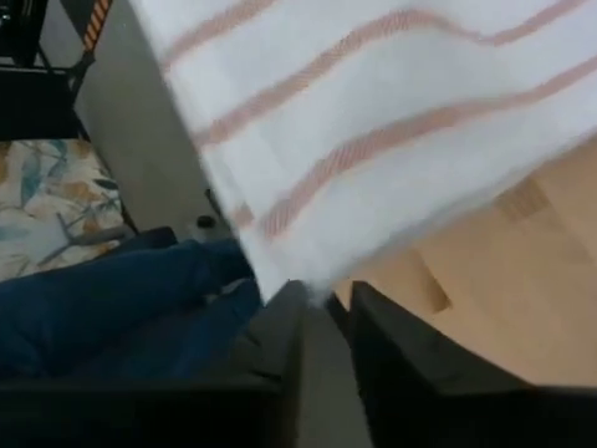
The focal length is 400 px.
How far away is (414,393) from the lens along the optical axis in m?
0.066

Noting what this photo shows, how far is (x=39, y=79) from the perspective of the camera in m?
2.065

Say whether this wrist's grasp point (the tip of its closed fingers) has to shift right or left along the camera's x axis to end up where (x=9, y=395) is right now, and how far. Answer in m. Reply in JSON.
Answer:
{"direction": "left", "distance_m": 0.034}

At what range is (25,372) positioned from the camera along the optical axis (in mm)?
594

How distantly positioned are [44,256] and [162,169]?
0.684 metres

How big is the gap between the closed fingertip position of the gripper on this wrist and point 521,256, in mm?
207

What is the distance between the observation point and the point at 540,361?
10.73 inches

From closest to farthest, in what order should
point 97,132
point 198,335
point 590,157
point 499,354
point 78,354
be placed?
point 590,157 < point 499,354 < point 78,354 < point 198,335 < point 97,132

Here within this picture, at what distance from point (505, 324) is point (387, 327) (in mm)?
244

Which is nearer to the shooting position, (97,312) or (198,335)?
(97,312)

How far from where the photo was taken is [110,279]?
778 mm

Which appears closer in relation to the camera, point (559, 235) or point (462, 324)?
point (559, 235)

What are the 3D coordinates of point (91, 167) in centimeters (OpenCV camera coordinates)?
(-111.5, -30.4, 214.2)

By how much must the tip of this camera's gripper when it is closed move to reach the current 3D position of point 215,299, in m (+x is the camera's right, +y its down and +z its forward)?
(-0.206, 0.161, 0.850)

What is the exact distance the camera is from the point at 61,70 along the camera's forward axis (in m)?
2.170

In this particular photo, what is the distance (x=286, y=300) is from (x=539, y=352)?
255mm

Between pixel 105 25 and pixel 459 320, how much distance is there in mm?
2115

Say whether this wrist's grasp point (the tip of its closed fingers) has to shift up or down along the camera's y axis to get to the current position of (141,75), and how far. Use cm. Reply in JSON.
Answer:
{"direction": "up", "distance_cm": 68.3}

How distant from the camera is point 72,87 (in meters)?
2.175

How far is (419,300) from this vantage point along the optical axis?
31.6 cm

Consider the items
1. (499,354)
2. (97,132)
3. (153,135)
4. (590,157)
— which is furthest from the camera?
(97,132)

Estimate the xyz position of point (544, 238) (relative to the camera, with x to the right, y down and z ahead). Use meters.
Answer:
(0.153, 0.009, 0.254)

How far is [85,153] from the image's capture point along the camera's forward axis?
2145mm

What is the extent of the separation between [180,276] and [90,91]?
1.661 m

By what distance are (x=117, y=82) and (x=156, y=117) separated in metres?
0.330

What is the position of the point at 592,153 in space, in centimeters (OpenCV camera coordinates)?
(16.6, -4.0, 22.9)

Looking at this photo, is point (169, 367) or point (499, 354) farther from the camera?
point (169, 367)
